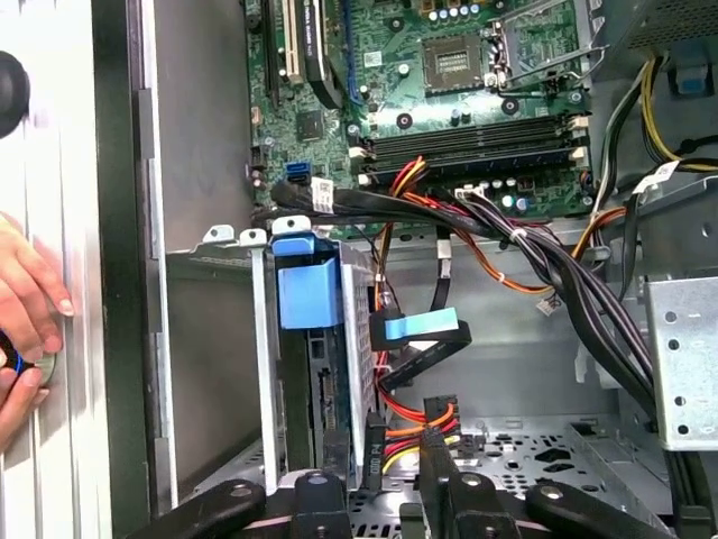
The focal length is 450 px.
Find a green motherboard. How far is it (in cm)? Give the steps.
Pixel: (412, 62)
Endpoints: (251, 108), (589, 108)
Size in the image = 589 - 251 = 338 px
Physical size ≈ 24.5 cm
Depth = focal length × physical size / size in the image = 450 × 24.5 / 338 = 32.6 cm
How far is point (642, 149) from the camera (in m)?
0.301
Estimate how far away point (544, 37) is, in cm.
30.7
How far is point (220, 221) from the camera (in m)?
0.293
